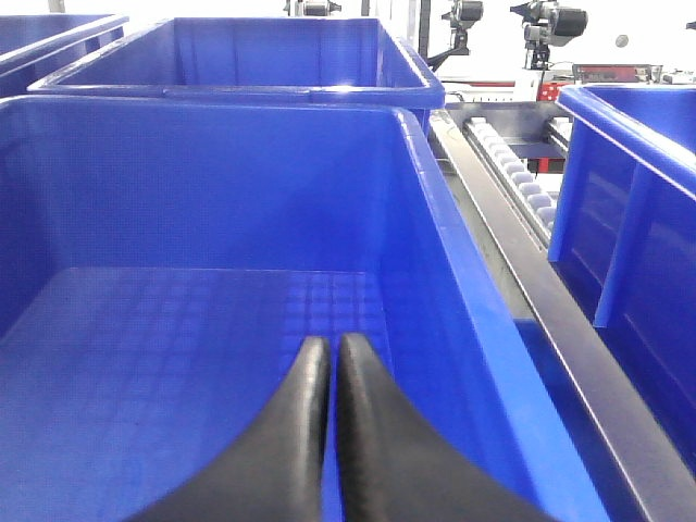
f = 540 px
- Relative to the camera, is pixel <59, 26> nearer than pixel <672, 281>? Write 1 for yes and 0 for no.
- 0
- In terms of distance from the camera, does pixel <426, 157> exceed pixel <116, 189>? Write 1 for yes and 0 for no.
- 0
- Between pixel <117, 98> and pixel <343, 456>, which is nearer the lens?
- pixel <343, 456>
- Give the depth of pixel <671, 337> relative to the camera.
- 34.8 centimeters
